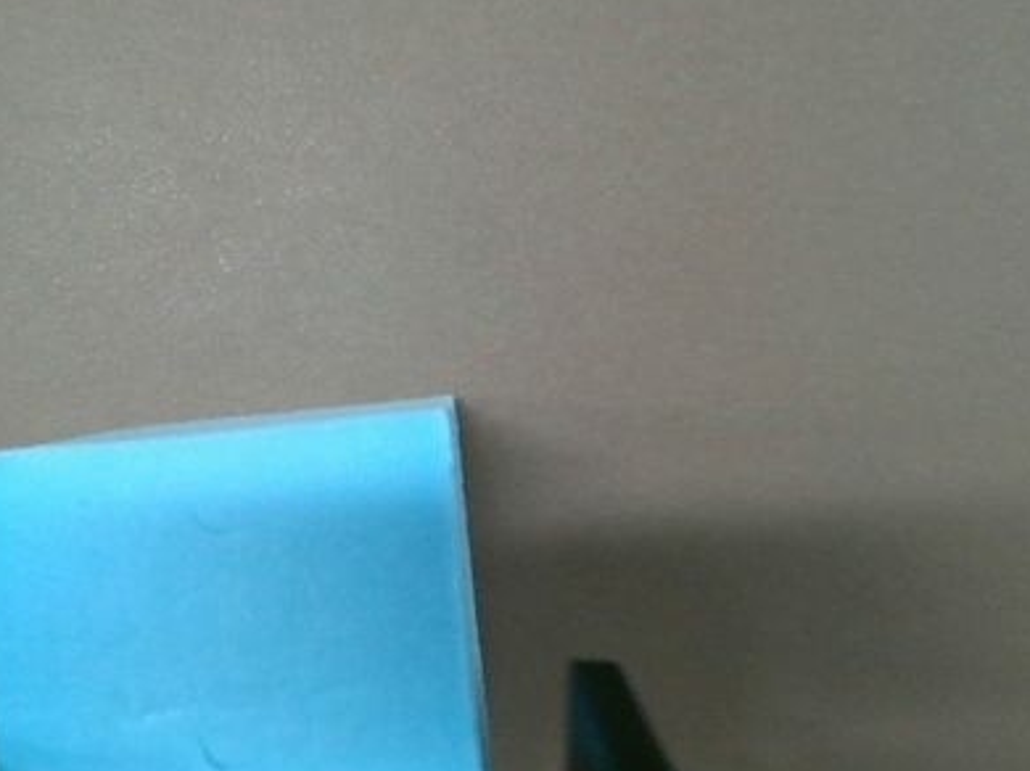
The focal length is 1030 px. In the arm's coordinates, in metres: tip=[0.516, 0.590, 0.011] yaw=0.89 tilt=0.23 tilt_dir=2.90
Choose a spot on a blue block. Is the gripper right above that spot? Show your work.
Blue block: pixel (236, 682)
Where the gripper would land: (306, 690)
Gap right in the picture ≈ 0.000 m
Gap up in the picture ≈ 0.013 m
Picture right, in the arm's axes = (cos(yaw), sin(yaw)) = (cos(0.89), sin(0.89)) = (0.629, 0.777)
Picture up, in the arm's axes = (-sin(yaw), cos(yaw)) = (-0.777, 0.629)
Move = gap right × picture right + gap up × picture up = 0.000 × (0.629, 0.777) + 0.013 × (-0.777, 0.629) = (-0.010, 0.008) m
Goal = tip + move = (0.516, 0.590) + (-0.010, 0.008) = (0.506, 0.598) m
Distance to move = √((-0.010)² + 0.008²) = 0.013 m
Lined up (within 0.02 m)? 0.013 < 0.02, so yes
